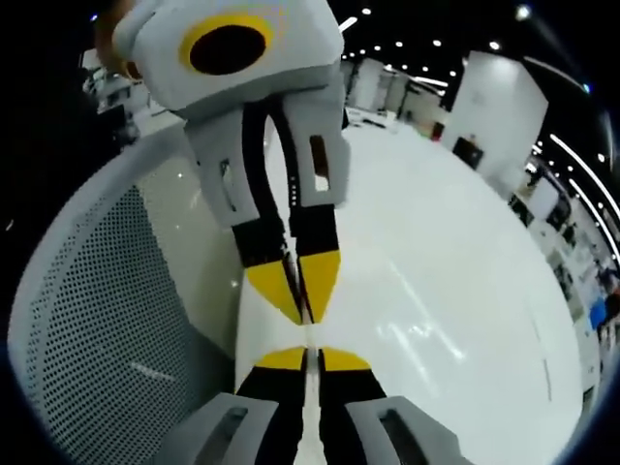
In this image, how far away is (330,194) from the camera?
88mm

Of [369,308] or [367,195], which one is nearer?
[369,308]

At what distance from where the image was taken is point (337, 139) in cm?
7.9

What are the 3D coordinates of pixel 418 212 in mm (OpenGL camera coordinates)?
(223, 71, -378)

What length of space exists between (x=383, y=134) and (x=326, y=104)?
3.091 feet

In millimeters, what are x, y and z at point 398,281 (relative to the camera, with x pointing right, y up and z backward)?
(115, -45, -249)

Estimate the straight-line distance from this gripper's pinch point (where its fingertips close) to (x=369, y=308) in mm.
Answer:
104

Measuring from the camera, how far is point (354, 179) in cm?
41.2

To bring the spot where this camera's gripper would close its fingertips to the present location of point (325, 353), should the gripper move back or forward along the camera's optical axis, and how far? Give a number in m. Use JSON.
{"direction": "back", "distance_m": 0.031}

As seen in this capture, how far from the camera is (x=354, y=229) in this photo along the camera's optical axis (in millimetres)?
301

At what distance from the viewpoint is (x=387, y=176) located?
0.463 metres

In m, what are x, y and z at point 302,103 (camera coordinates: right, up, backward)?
(-0.003, 0.060, -0.071)

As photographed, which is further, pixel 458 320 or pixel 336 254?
pixel 458 320

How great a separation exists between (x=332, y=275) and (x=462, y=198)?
660mm

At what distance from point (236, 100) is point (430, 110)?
5167 mm

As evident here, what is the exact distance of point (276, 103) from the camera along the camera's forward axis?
0.073 metres

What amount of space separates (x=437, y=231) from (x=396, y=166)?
28.3 cm

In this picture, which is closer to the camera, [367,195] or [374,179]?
[367,195]

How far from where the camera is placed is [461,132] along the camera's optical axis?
178.4 cm

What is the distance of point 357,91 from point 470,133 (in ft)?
11.552

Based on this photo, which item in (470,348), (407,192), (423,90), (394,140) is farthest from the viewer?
(423,90)

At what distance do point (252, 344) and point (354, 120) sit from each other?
3.581 ft

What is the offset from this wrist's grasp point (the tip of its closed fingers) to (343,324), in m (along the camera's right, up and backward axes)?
(0.022, -0.024, -0.072)

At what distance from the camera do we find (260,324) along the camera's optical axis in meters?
0.184

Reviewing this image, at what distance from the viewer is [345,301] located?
0.712 feet

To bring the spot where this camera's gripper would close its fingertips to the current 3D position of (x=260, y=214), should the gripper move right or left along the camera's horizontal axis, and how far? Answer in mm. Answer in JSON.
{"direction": "left", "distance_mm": 35}

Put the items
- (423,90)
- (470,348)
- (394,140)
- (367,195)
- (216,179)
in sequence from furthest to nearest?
(423,90) → (394,140) → (367,195) → (470,348) → (216,179)
